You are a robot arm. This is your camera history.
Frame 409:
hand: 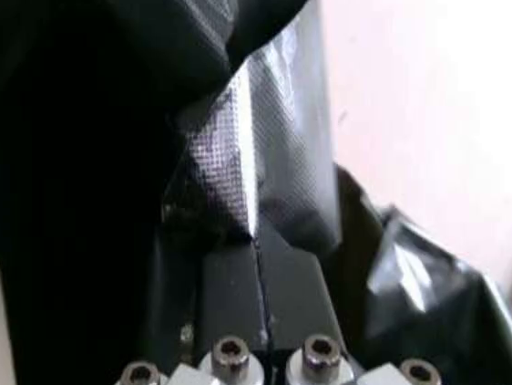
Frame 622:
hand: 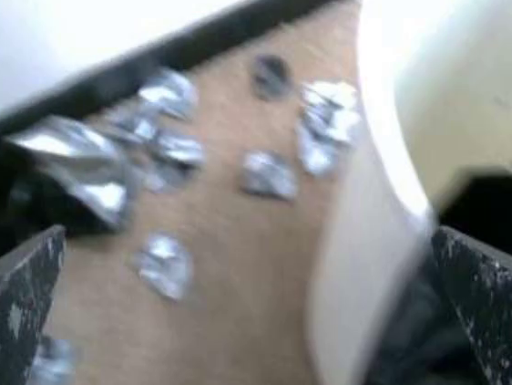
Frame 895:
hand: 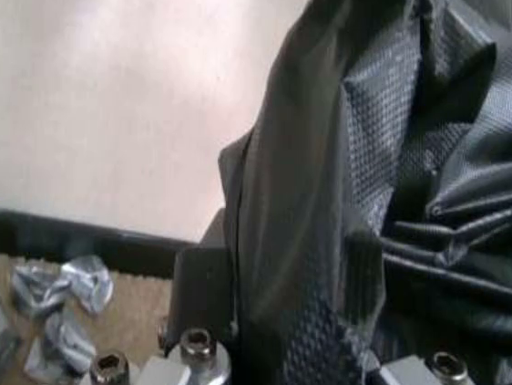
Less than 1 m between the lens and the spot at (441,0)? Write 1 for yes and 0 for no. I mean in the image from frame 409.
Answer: 1
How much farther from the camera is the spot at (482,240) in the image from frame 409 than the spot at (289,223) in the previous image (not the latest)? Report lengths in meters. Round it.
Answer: 0.39
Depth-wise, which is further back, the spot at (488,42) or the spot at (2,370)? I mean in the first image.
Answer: spot at (488,42)
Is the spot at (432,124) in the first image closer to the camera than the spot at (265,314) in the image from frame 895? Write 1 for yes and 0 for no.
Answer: 0
